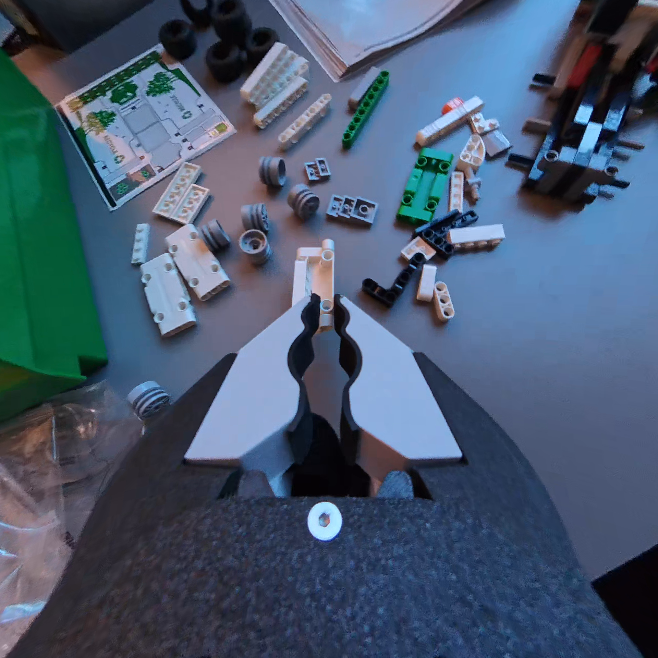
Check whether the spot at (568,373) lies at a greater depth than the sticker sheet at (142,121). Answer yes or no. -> No
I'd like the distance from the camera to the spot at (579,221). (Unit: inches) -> 6.9 in
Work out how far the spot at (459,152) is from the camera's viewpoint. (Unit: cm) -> 19.7 cm
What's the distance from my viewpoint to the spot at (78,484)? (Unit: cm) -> 15.7 cm
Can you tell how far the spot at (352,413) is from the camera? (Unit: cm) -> 7.5 cm
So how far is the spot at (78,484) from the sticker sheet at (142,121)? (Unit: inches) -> 11.0 in
